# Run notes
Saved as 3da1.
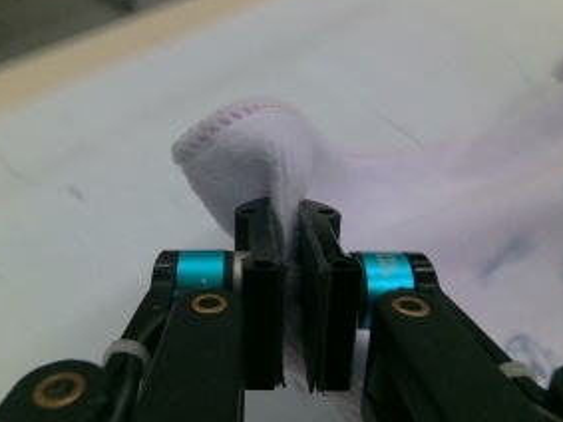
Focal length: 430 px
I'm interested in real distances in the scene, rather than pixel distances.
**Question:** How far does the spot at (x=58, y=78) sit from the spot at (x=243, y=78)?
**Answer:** About 13.1 centimeters

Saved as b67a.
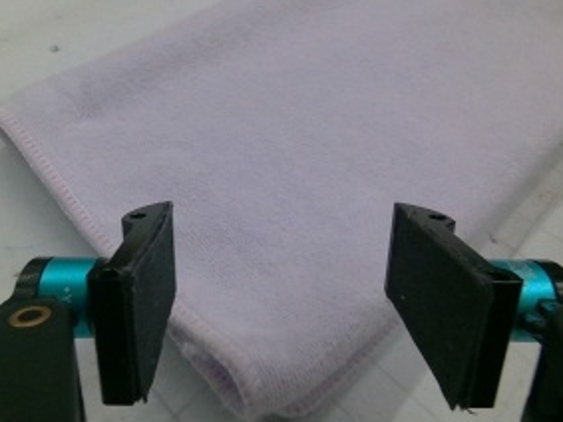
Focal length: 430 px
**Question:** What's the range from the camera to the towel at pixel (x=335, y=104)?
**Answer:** About 22.5 centimeters

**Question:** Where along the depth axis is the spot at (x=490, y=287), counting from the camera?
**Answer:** About 7.2 centimeters

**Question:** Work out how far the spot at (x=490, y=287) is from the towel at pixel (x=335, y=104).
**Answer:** About 16.7 centimeters

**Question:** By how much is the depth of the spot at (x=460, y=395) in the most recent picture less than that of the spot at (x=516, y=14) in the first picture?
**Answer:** 32.4 centimeters

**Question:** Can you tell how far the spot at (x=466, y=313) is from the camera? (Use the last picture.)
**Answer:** About 7.7 centimeters

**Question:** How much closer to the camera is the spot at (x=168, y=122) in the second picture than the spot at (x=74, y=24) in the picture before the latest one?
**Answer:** 125.1 centimeters

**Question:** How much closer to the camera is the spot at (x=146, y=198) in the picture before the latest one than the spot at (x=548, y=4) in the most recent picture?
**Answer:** 7.9 centimeters

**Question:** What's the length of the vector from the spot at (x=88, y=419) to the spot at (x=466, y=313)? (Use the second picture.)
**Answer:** About 11.2 centimeters

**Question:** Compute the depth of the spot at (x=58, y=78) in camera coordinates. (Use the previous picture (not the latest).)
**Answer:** About 29.1 centimeters

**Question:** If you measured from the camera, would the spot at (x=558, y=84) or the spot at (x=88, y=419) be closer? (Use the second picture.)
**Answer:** The spot at (x=88, y=419)

